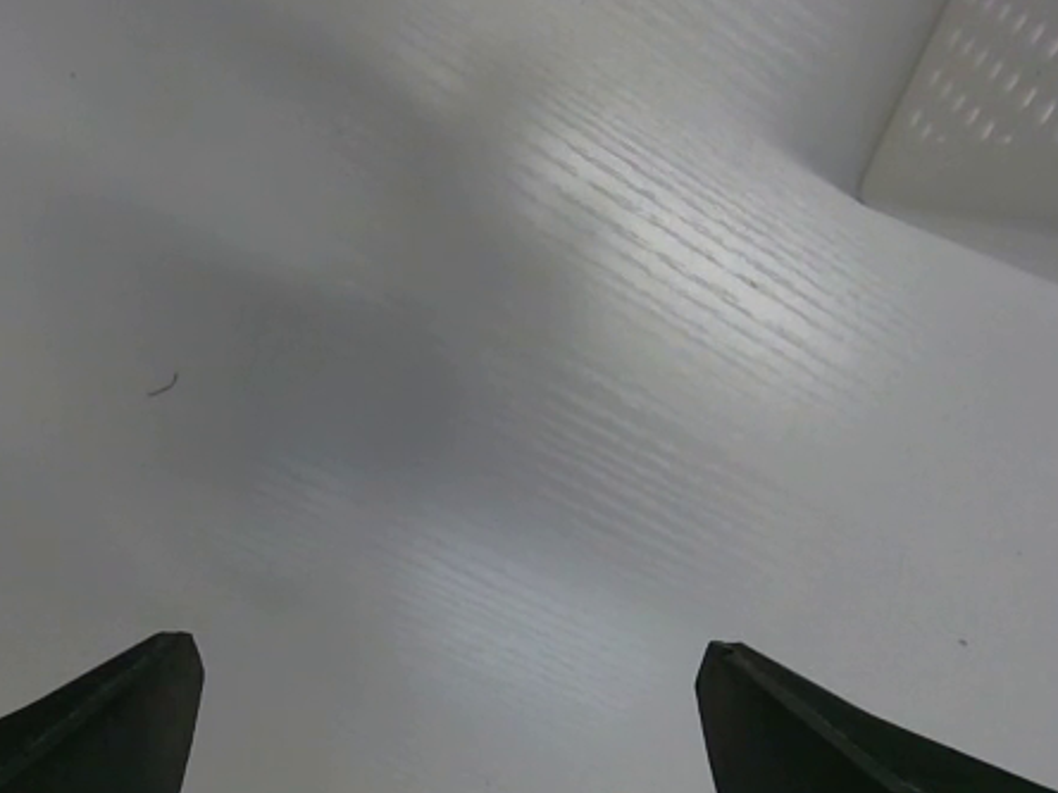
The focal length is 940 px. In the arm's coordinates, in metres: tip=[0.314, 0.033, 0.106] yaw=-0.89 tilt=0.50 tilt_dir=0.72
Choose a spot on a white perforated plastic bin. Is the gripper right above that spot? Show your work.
White perforated plastic bin: at (1042, 144)
Spot straight below the gripper: (453, 452)
Error right in the picture ~ 0.107 m
Error up in the picture ~ 0.079 m
Picture right, in the arm's axes = (cos(yaw), sin(yaw)) = (cos(-0.89), sin(-0.89)) = (0.629, -0.777)
Picture up, in the arm's axes = (-sin(yaw), cos(yaw)) = (0.777, 0.629)
Move = error right * picture right + error up * picture up = 0.107 * (0.629, -0.777) + 0.079 * (0.777, 0.629) = (0.129, -0.033) m
New position = tip + move = (0.314, 0.033) + (0.129, -0.033) = (0.443, 0.000) m
Length of the move = sqrt(0.129**2 + (-0.033)**2) = 0.133 m
Lined up (within 0.02 m)? 0.133 >= 0.02, so no
